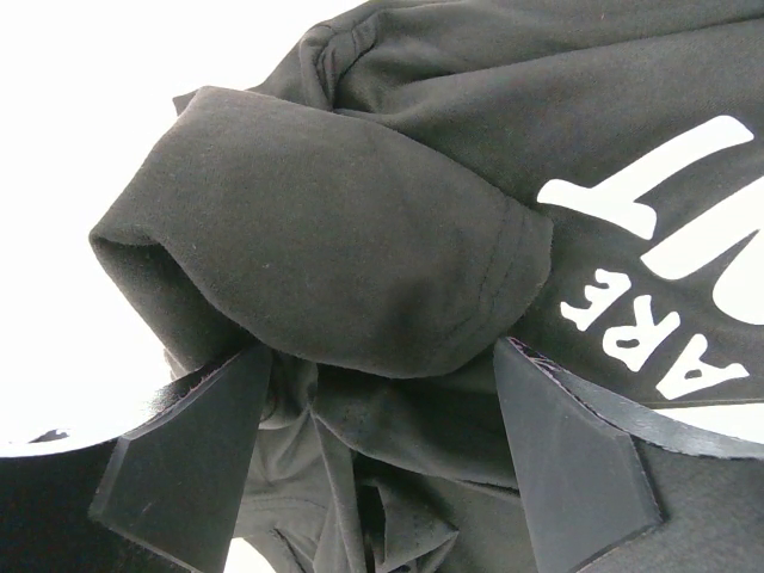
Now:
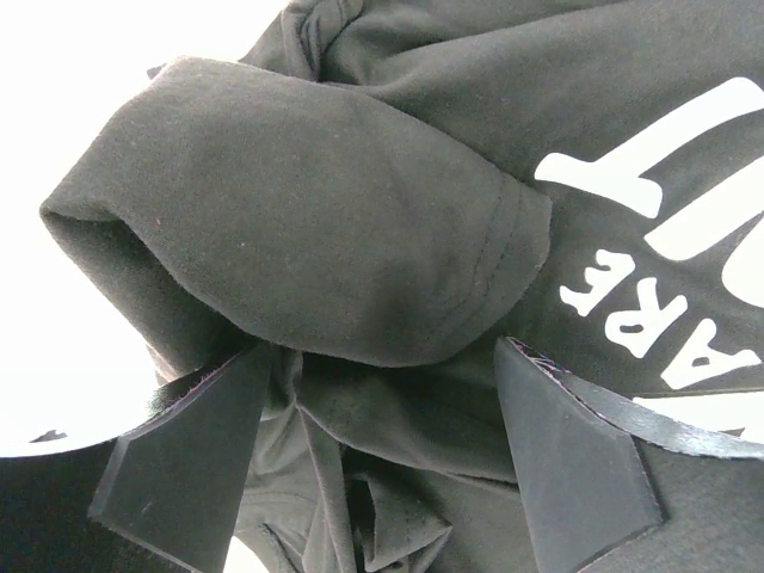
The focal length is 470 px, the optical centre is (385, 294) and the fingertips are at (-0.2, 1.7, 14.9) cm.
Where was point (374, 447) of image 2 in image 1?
[384, 454]
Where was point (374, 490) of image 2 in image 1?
[384, 495]
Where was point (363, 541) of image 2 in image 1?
[373, 545]
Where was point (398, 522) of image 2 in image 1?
[407, 526]
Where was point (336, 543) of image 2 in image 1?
[347, 547]
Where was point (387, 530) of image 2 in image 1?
[396, 534]
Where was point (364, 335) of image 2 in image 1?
[377, 348]
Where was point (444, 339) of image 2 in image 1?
[451, 352]
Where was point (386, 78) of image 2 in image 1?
[397, 106]
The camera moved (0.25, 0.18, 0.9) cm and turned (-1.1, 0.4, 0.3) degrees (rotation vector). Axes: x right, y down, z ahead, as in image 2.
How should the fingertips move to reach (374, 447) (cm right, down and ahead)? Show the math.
In image 1: (384, 454)
Lens distortion: small
Without the rotation = (384, 454) rotated by (1.1, -0.4, -0.3) degrees = (382, 444)
Shift in x = 382 - 374 = 8 px, too small to triangulate
Depth ≈ 14.2 cm
Right of the camera = (x - centre x) × depth / focal length = (374 - 385) × 14.2 / 470 = -0.3 cm
Down from the camera = (y - centre y) × depth / focal length = (447 - 294) × 14.2 / 470 = 4.6 cm
Offset = (right, down, depth) - fingertips = (-0.3, 4.6, 14.2) - (-0.2, 1.7, 14.9) = (-0.1, 2.9, -0.7) cm
Between the fingers? maybe
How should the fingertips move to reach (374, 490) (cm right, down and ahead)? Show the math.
In image 1: (384, 495)
Lens distortion: small
Without the rotation = (384, 495) rotated by (1.1, -0.4, -0.3) degrees = (382, 484)
Shift in x = 382 - 374 = 8 px, too small to triangulate
Depth ≈ 16.2 cm
Right of the camera = (x - centre x) × depth / focal length = (374 - 385) × 16.2 / 470 = -0.4 cm
Down from the camera = (y - centre y) × depth / focal length = (490 - 294) × 16.2 / 470 = 6.8 cm
Offset = (right, down, depth) - fingertips = (-0.4, 6.8, 16.2) - (-0.2, 1.7, 14.9) = (-0.2, 5.1, 1.3) cm
Between the fingers? no
